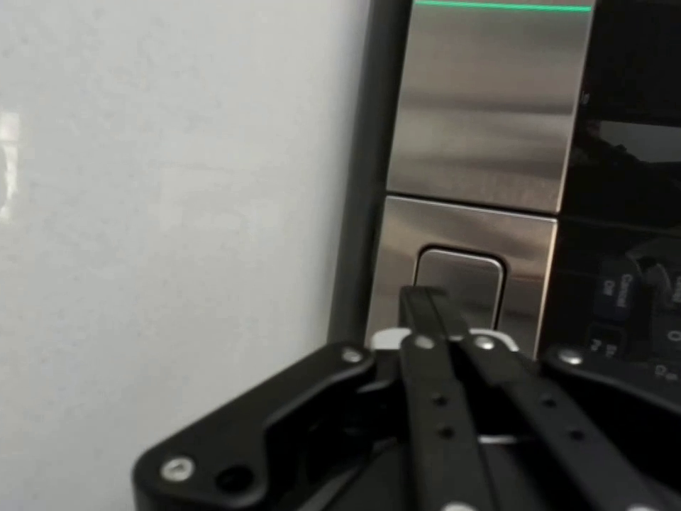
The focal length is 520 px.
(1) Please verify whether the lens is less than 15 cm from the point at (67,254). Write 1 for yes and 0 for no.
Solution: 1
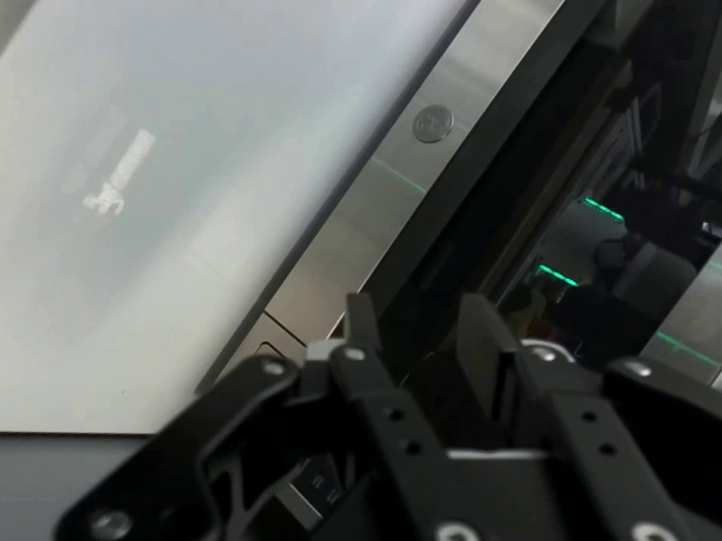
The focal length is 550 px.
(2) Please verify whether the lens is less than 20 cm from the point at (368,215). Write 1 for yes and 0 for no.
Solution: 0
